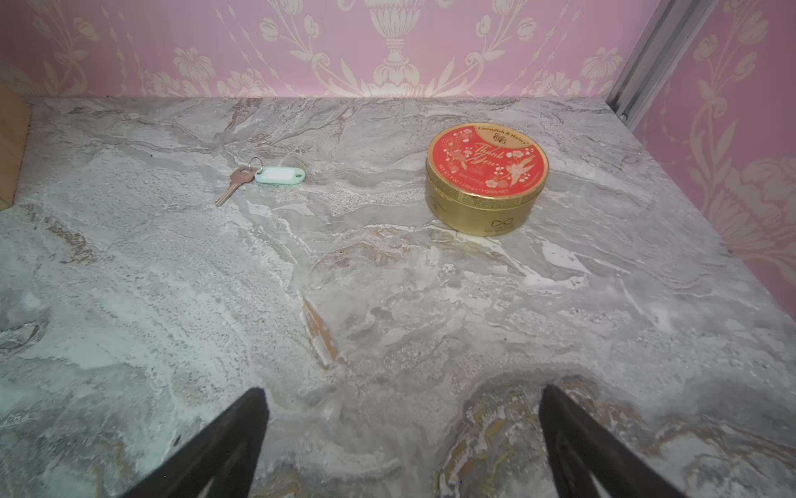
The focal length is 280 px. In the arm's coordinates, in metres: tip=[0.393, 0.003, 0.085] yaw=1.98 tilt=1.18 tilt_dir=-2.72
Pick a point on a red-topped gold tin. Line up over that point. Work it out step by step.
Red-topped gold tin: at (487, 168)
Where the gripper would land: (398, 438)
Gap right in the image ≈ 0.071 m
Gap up in the image ≈ 0.164 m
Image right, in the arm's axes = (cos(yaw), sin(yaw)) = (cos(1.98), sin(1.98)) = (-0.398, 0.917)
Image up, in the arm's axes = (-sin(yaw), cos(yaw)) = (-0.917, -0.398)
Move = gap right · image right + gap up · image up = 0.071 · (-0.398, 0.917) + 0.164 · (-0.917, -0.398) = (-0.179, 0.000) m
Goal = tip + move = (0.393, 0.003) + (-0.179, 0.000) = (0.214, 0.003) m
Distance to move = √((-0.179)² + 0.000²) = 0.179 m
Lined up to begin with (within 0.02 m)? 0.179 ≥ 0.02, so no
